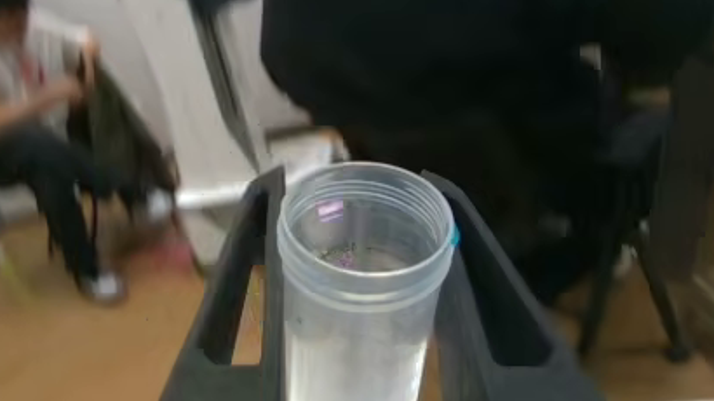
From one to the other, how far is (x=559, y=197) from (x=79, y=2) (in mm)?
2723

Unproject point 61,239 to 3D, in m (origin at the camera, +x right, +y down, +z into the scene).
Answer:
(-1.052, 0.139, 1.914)

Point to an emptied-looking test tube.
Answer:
(359, 312)

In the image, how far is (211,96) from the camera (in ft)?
5.862

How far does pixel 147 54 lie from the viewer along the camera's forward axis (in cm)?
173.1

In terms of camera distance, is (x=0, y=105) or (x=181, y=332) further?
(x=0, y=105)

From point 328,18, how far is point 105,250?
1.974m

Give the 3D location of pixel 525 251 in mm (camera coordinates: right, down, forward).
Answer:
(256, 79, 889)

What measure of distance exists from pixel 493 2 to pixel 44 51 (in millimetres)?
1890

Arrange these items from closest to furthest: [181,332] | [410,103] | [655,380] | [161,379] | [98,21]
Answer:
[410,103] → [655,380] → [161,379] → [181,332] → [98,21]

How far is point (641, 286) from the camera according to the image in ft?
5.058

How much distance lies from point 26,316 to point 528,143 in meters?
1.965

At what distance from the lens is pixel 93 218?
213.5 centimetres

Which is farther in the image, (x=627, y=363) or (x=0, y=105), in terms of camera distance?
(x=0, y=105)

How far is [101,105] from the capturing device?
211.2 cm

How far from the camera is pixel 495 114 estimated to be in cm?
77.7

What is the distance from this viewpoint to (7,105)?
1873 millimetres

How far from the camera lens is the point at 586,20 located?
725 millimetres
